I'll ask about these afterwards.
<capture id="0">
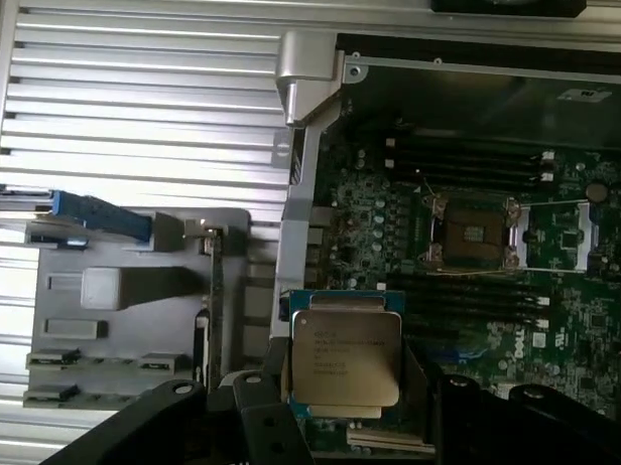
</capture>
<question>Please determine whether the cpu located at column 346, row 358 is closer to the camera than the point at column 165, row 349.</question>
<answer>yep</answer>
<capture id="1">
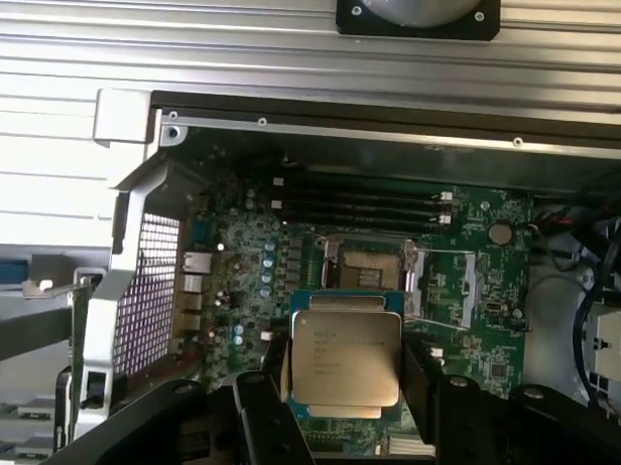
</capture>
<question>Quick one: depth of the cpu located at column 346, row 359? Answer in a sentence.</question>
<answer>The cpu located at column 346, row 359 sits about 13.7 cm away.</answer>
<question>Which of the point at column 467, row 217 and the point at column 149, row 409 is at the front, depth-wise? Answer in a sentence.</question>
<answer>The point at column 149, row 409 is closer.</answer>
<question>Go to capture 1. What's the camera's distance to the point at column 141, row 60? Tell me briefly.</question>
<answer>41.0 cm, roughly.</answer>
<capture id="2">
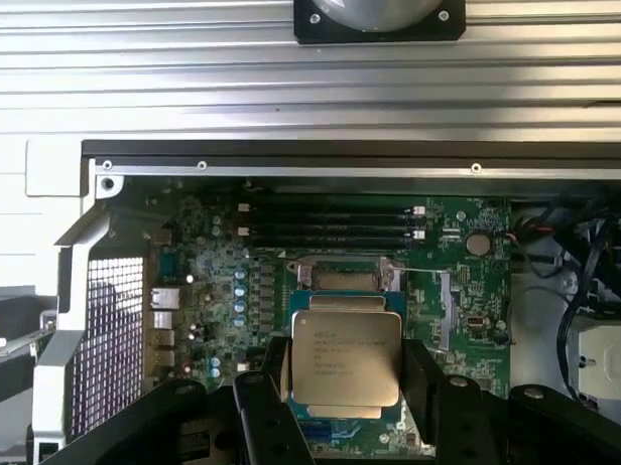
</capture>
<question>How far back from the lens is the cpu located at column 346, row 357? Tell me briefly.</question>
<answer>13.6 cm or so.</answer>
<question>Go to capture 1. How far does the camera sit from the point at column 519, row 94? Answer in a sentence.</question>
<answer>Its depth is about 38.7 cm.</answer>
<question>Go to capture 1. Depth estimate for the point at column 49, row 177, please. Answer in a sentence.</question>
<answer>Its depth is about 40.3 cm.</answer>
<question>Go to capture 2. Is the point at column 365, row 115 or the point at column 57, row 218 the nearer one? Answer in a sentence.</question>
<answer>The point at column 57, row 218 is closest.</answer>
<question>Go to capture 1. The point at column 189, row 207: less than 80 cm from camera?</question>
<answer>yep</answer>
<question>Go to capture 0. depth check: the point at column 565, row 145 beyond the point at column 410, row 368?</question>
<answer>yep</answer>
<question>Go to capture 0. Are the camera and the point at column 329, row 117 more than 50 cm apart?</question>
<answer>nope</answer>
